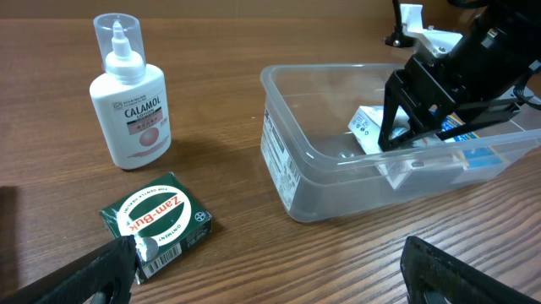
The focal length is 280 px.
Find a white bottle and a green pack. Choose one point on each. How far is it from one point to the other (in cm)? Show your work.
White bottle: at (128, 95), depth ≈ 21.7 cm
Green pack: at (158, 214), depth ≈ 21.5 cm
Offset across the image ≈ 9.7 cm
Depth offset = 21.7 - 21.5 = 0.2 cm
Straight-line distance = √(offset across the image² + depth offset²) = √(9.7² + 0.2²) = 9.7 cm
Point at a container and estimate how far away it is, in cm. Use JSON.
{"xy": [331, 180], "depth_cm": 20.9}
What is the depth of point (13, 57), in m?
0.374
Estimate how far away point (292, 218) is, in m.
0.261
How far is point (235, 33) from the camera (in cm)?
54.1
